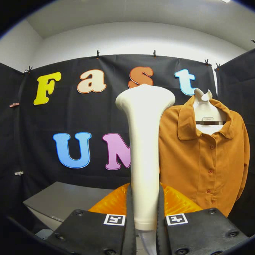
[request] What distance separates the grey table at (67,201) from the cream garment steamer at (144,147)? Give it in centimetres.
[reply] 51.6cm
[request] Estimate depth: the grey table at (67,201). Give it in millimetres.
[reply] 398mm from the camera.
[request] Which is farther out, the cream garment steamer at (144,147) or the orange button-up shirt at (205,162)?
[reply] Farther: the orange button-up shirt
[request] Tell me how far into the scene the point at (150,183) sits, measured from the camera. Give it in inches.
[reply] Approximately 4.4in.
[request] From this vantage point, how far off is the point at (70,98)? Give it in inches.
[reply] It's roughly 35.1in from the lens.
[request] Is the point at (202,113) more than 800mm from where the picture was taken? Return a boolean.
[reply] False
